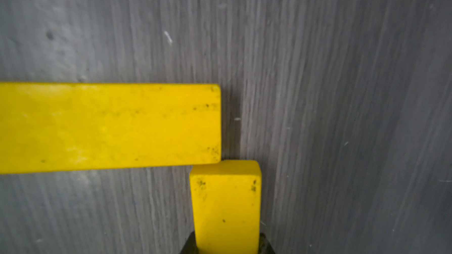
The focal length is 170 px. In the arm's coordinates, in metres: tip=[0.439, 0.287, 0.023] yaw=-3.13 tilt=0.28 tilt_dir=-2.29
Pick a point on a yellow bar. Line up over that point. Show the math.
Yellow bar: pixel (69, 126)
Spot straight below the gripper: (237, 240)
Error right in the picture ≈ -0.060 m
Error up in the picture ≈ 0.064 m
Picture right, in the arm's axes = (cos(yaw), sin(yaw)) = (cos(-3.13), sin(-3.13)) = (-1.000, -0.012)
Picture up, in the arm's axes = (-sin(yaw), cos(yaw)) = (0.012, -1.000)
Move = error right × picture right + error up × picture up = -0.060 × (-1.000, -0.012) + 0.064 × (0.012, -1.000) = (0.061, -0.063) m
New position = tip + move = (0.439, 0.287) + (0.061, -0.063) = (0.500, 0.224) m
Length of the move = √(0.061² + (-0.063)²) = 0.088 m
Lined up before moving (within 0.02 m)? 0.088 ≥ 0.02, so no
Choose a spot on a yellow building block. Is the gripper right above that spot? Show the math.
Yellow building block: pixel (226, 183)
Spot straight below the gripper: (237, 240)
Error right in the picture ≈ -0.008 m
Error up in the picture ≈ 0.041 m
Picture right, in the arm's axes = (cos(yaw), sin(yaw)) = (cos(-3.13), sin(-3.13)) = (-1.000, -0.012)
Picture up, in the arm's axes = (-sin(yaw), cos(yaw)) = (0.012, -1.000)
Move = error right × picture right + error up × picture up = -0.008 × (-1.000, -0.012) + 0.041 × (0.012, -1.000) = (0.008, -0.041) m
New position = tip + move = (0.439, 0.287) + (0.008, -0.041) = (0.447, 0.246) m
Length of the move = √(0.008² + (-0.041)²) = 0.042 m
Lined up (within 0.02 m)? 0.042 ≥ 0.02, so no
